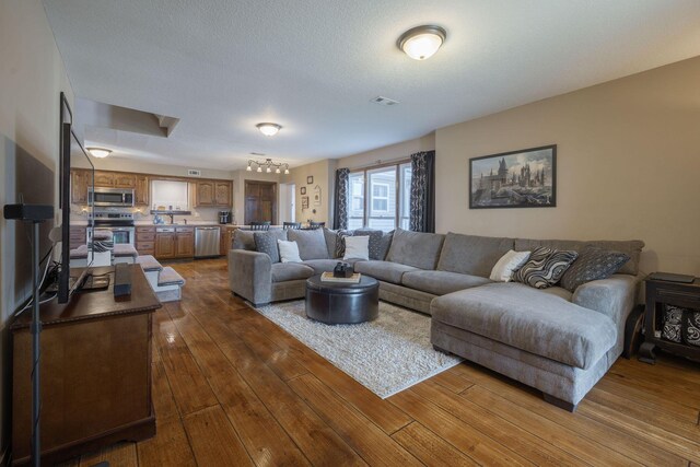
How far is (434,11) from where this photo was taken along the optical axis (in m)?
2.01

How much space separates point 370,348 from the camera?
2.62 m

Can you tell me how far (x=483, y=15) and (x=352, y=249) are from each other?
136 inches

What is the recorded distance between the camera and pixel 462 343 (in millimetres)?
2383

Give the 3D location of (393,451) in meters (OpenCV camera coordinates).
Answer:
(0.21, 1.06, 1.50)

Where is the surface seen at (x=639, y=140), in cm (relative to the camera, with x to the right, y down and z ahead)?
(268, -86, 287)

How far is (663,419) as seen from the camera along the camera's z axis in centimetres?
178

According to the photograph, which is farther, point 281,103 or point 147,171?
point 147,171

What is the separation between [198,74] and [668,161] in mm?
4361

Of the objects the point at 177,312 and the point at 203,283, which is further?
the point at 203,283

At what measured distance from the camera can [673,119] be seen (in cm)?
268

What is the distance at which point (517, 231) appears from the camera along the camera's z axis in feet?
12.4

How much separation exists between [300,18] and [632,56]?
2.70 m

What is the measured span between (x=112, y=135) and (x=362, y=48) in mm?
4852

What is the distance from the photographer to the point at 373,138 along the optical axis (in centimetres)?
522

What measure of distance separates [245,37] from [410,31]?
123 centimetres

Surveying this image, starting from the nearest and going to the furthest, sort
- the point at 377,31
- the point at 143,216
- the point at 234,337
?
the point at 377,31, the point at 234,337, the point at 143,216

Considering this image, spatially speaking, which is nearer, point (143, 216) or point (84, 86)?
point (84, 86)

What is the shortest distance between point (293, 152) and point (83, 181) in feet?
13.5

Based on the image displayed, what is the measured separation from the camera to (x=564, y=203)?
132 inches

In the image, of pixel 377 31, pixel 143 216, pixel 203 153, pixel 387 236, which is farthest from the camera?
pixel 143 216

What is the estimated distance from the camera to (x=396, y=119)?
421cm

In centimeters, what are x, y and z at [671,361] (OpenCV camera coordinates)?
(259, 103, 250)
